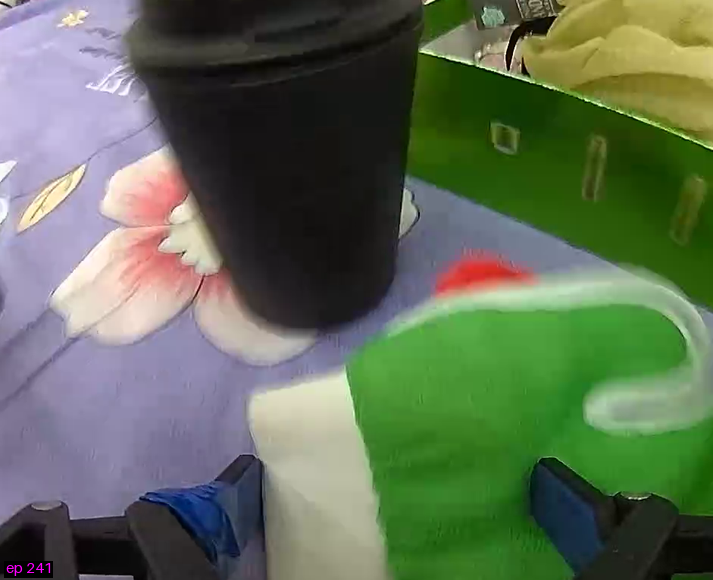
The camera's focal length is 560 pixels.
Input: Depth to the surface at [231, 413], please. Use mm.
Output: About 178 millimeters from the camera.
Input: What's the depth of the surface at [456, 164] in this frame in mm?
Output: 239 millimeters or so.
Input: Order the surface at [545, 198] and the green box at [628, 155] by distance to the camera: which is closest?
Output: The green box at [628, 155].
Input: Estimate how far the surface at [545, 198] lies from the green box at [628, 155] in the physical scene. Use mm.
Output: Estimated: 45 millimeters.
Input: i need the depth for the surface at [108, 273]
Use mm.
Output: Close to 228 millimeters.
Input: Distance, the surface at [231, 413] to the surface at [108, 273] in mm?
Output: ~95 millimeters
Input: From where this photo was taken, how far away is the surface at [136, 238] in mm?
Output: 242 millimeters or so.
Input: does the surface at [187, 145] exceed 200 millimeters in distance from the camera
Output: No.
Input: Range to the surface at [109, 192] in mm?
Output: It's 271 millimeters away.
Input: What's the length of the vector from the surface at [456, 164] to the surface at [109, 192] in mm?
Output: Estimated: 174 millimeters.
